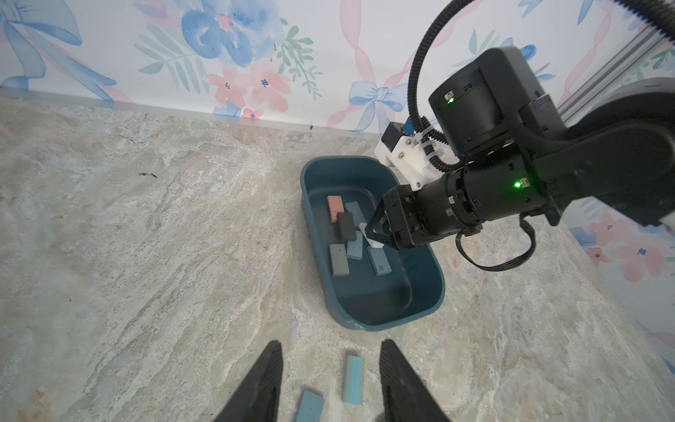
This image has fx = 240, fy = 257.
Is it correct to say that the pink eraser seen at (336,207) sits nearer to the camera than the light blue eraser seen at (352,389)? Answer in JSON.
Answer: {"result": "no"}
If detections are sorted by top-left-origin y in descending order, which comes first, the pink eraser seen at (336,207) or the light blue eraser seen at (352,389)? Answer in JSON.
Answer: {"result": "the light blue eraser"}
